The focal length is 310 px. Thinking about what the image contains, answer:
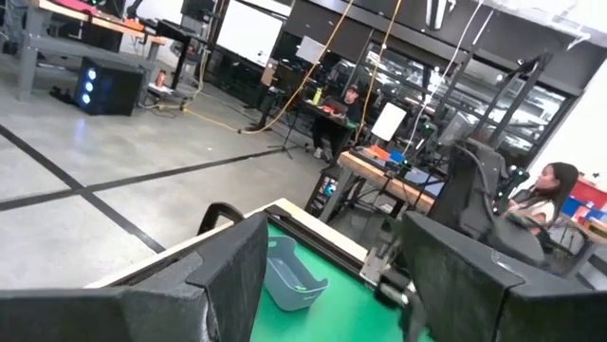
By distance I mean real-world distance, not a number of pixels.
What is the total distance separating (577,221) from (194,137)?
4320mm

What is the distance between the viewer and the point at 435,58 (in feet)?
13.928

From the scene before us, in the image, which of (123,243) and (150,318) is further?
(123,243)

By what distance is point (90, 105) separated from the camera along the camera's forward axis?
109.70 inches

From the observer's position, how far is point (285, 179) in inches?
144.06

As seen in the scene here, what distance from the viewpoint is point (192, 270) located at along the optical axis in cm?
6.5

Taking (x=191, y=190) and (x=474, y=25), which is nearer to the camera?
(x=191, y=190)

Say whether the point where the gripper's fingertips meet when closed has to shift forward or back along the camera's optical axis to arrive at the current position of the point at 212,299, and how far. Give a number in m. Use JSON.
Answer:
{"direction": "back", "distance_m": 0.050}

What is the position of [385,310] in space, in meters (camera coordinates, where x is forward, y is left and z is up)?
(0.691, -0.178, -0.308)

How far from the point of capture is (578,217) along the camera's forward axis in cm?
338.3

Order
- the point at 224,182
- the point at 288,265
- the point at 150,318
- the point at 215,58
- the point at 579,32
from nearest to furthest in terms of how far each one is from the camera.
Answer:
1. the point at 150,318
2. the point at 288,265
3. the point at 224,182
4. the point at 579,32
5. the point at 215,58

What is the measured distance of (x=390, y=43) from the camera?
4301 millimetres

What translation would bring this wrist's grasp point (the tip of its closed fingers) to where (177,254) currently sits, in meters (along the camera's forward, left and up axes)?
(0.443, 0.243, -0.126)

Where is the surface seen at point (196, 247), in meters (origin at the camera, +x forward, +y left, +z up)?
(0.590, 0.212, -0.142)

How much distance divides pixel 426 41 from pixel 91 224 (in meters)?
4.355

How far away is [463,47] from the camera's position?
418.7cm

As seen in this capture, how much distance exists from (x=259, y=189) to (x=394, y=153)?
4.375 ft

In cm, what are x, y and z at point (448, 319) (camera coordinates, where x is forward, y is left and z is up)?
(7.7, -3.6, -3.7)

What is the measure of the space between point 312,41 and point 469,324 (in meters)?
4.557

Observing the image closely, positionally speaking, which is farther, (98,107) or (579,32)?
(579,32)

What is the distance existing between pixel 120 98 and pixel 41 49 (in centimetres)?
68.8

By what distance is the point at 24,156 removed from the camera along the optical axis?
6.345ft

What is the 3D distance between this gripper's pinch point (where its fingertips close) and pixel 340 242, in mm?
814

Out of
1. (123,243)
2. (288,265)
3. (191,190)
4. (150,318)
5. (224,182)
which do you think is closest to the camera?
(150,318)

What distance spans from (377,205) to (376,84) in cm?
192.2

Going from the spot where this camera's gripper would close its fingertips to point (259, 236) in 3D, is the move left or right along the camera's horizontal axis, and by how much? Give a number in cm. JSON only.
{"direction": "left", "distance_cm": 2.4}

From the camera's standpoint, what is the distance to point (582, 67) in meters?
4.076
